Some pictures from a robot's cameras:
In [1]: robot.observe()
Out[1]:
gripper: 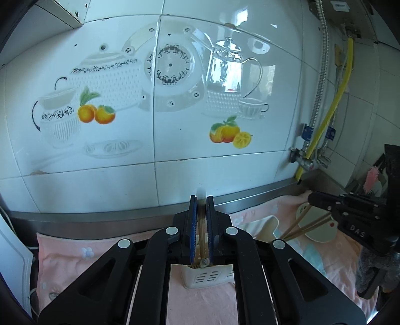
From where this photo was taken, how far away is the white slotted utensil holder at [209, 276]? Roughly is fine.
21 centimetres
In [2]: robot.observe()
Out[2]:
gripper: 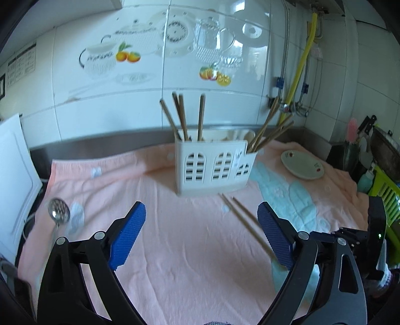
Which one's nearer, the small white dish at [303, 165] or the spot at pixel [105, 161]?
the spot at pixel [105, 161]
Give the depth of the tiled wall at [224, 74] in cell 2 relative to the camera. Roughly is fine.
39 centimetres
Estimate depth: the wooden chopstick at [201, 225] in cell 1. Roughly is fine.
12 centimetres
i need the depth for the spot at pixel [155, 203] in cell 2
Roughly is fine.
33 centimetres
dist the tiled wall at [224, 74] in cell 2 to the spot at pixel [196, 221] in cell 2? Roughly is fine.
39 centimetres
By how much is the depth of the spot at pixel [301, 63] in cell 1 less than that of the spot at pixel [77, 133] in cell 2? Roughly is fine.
7 centimetres
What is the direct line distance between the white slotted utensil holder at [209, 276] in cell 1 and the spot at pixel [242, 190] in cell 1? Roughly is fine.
24 centimetres
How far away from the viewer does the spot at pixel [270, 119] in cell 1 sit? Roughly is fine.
31 centimetres
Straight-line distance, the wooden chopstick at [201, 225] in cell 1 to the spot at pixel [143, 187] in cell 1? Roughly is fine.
19 centimetres
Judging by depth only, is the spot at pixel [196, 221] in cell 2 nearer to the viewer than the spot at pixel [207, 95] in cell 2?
yes
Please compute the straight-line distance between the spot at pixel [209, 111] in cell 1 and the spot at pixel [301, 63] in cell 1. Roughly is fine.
28 centimetres
